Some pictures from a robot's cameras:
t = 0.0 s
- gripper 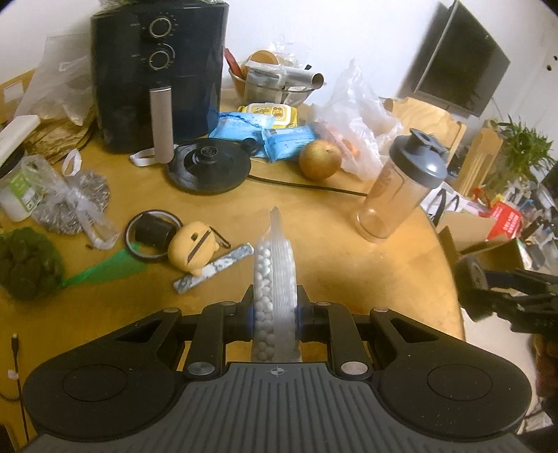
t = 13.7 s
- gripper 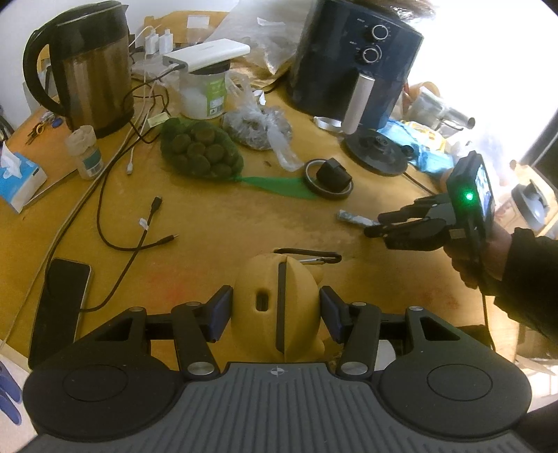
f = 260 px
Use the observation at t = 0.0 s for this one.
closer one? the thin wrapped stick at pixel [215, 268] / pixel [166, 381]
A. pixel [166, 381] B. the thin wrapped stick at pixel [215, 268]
A.
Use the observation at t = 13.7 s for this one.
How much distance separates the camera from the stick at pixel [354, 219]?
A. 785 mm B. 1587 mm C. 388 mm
C.
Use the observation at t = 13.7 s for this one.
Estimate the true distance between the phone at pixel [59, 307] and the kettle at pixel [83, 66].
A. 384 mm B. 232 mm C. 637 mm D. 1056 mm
A.
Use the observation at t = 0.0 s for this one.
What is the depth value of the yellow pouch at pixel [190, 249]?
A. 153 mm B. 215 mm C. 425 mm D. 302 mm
D.
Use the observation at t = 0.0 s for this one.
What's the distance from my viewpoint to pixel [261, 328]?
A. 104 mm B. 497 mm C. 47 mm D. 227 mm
A.
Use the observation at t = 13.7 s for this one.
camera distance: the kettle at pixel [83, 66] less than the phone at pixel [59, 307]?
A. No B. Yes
A.
